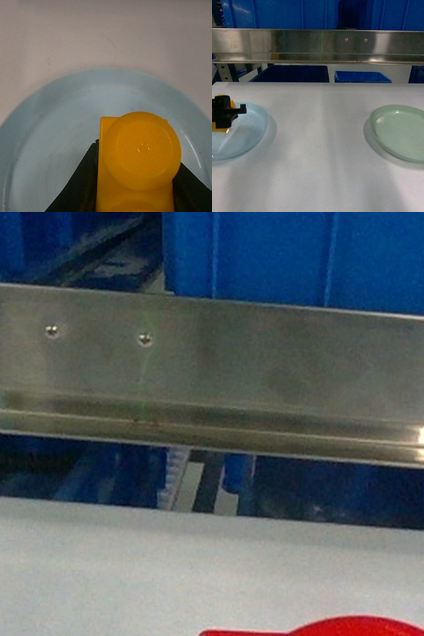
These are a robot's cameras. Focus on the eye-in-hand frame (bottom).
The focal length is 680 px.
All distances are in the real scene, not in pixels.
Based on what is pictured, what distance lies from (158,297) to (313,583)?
0.701ft

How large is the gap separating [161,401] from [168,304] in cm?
6.3

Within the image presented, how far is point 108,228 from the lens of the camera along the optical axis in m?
0.596

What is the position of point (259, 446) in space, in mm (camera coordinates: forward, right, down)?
(438, 31, 15)

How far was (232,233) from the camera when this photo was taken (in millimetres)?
395

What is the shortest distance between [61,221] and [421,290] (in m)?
0.251

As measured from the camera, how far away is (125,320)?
0.412 m

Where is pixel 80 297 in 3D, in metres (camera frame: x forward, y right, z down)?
(0.411, -0.076, -0.073)

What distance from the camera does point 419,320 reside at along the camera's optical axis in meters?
0.391

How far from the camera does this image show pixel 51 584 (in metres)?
0.450

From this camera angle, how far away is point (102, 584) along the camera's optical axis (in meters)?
0.450

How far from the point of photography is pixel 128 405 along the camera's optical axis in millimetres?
439

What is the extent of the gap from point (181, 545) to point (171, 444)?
84 mm

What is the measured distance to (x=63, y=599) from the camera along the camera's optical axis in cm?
43.8

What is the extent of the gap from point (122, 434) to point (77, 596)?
111 mm

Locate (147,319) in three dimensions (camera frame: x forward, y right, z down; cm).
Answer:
(40.9, -3.7, -6.0)

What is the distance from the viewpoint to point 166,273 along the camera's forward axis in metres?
0.422
